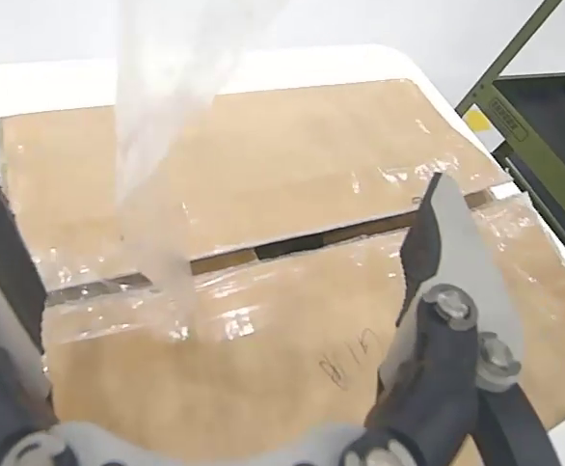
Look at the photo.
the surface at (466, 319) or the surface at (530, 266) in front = surface at (466, 319)
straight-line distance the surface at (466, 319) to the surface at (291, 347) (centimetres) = 14
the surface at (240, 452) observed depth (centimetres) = 20
